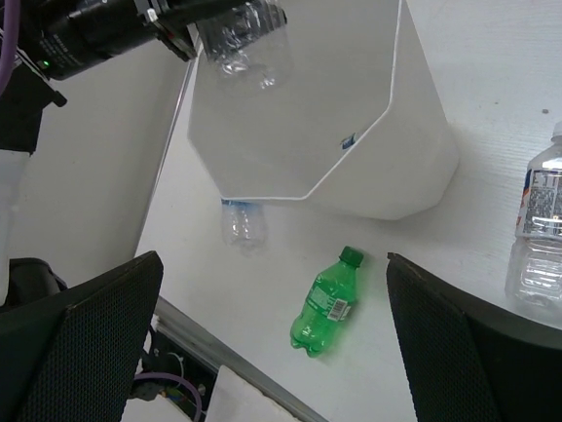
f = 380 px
### What distance is the held bottle at column 243, row 41 from the camera at?
About 33.1 cm

### depth of the green bottle at column 326, row 301
About 51.0 cm

### When you look at this photo, can you tell me which of the two, the spot at pixel column 190, row 405 or the bin at column 367, row 143, is positioned farther away from the camera that took it?
The spot at pixel column 190, row 405

### Where along the depth axis is the spot at pixel column 188, row 172, counting from the camera?
About 82.9 cm

### Which is nearer in depth, the spot at pixel column 500, row 265 or the spot at pixel column 86, row 140?
The spot at pixel column 500, row 265

### Give the 3D distance separating the spot at pixel column 190, row 405 and the green bottle at column 326, row 301.
About 38.7 cm

### Straight-line distance, the held bottle at column 243, row 41 to the spot at pixel column 188, row 172?
About 52.9 cm

